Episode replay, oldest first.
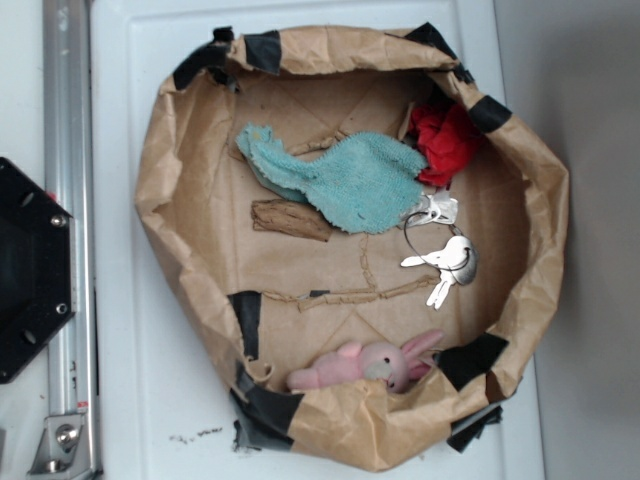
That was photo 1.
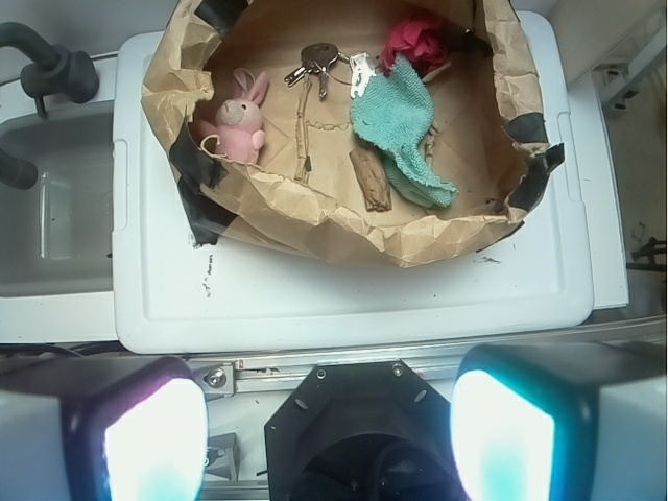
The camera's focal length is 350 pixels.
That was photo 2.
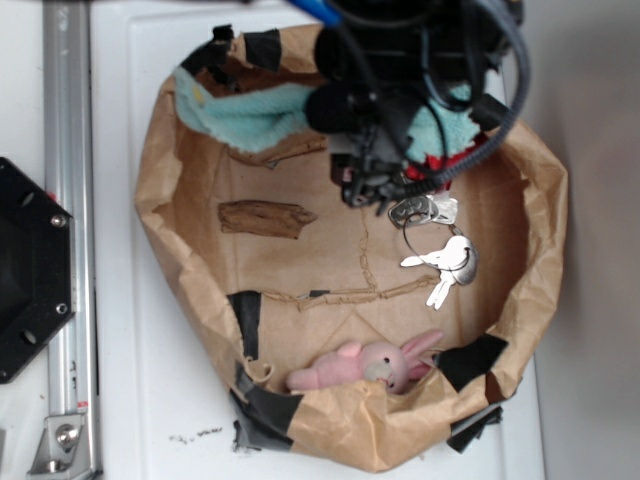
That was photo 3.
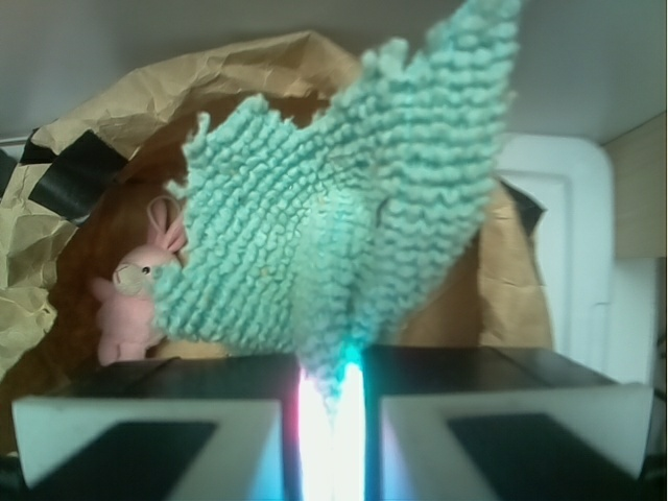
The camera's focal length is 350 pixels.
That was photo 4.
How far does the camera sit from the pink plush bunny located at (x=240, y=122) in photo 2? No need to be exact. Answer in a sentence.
The pink plush bunny located at (x=240, y=122) in photo 2 lies at roughly 27 cm from the camera.
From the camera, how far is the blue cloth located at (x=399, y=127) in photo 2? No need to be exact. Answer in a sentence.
The camera is separated from the blue cloth located at (x=399, y=127) in photo 2 by 29 cm.
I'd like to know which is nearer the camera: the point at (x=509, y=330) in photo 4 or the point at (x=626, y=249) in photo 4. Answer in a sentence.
Looking at the point at (x=509, y=330) in photo 4 and the point at (x=626, y=249) in photo 4, the camera sits closer to the point at (x=509, y=330) in photo 4.
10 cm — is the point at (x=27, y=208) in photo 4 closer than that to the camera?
No
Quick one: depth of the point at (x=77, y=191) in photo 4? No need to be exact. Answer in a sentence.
The distance from the camera to the point at (x=77, y=191) in photo 4 is 14 cm.
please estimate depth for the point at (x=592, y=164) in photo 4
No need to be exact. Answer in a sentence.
The camera sees the point at (x=592, y=164) in photo 4 at a depth of 20 cm.
